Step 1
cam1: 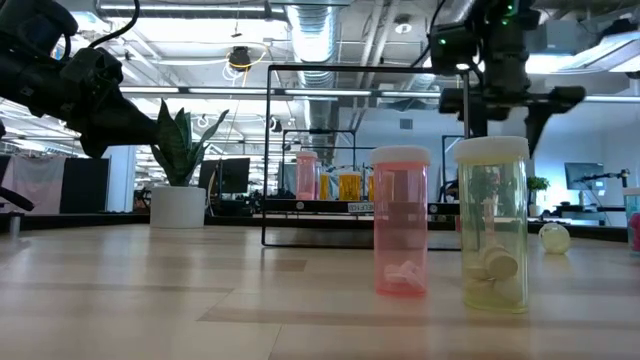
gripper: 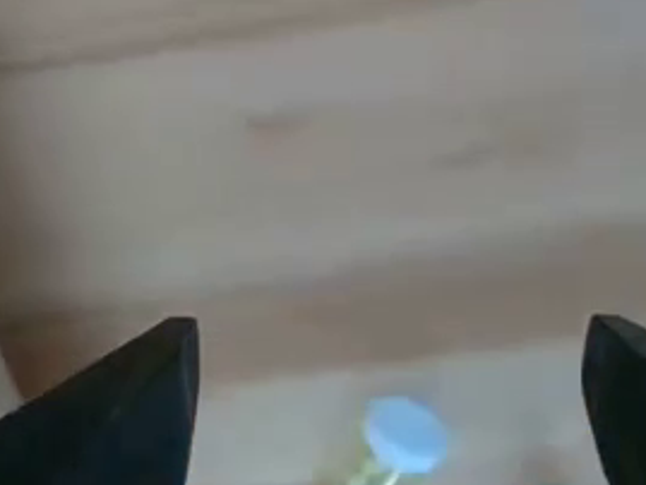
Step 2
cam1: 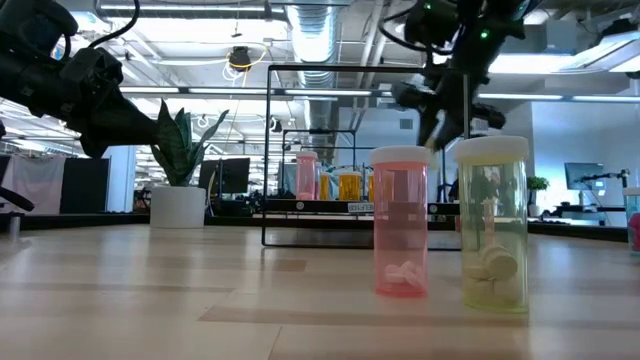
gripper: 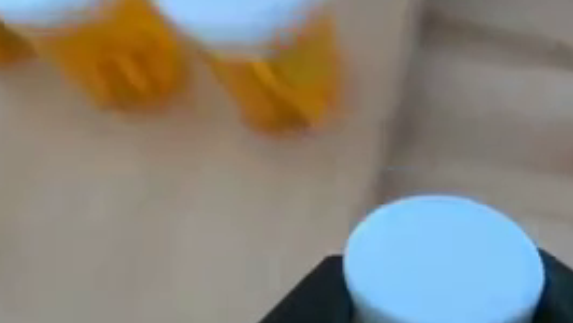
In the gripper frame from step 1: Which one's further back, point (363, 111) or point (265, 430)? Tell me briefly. Point (265, 430) sits farther back.
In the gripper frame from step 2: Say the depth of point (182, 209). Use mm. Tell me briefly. The depth is 241 mm.
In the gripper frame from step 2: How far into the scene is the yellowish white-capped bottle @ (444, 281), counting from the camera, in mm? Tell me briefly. The camera is 88 mm from the yellowish white-capped bottle @ (444, 281).
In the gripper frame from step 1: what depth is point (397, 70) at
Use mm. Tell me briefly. It's roughly 219 mm from the lens.
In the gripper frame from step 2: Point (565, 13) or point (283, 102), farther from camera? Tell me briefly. I'd go with point (565, 13).
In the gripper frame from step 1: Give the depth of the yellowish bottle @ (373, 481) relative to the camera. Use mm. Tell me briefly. Close to 283 mm.
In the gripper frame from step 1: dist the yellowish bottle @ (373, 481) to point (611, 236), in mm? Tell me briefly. Just about 121 mm.
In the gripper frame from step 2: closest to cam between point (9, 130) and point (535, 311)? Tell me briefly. Point (535, 311), it seems.
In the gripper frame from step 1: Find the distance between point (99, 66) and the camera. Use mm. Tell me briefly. Estimated at 221 mm.
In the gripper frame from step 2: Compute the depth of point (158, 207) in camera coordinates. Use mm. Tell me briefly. Roughly 243 mm.
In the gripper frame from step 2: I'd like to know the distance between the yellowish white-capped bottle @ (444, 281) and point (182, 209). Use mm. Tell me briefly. The distance is about 162 mm.
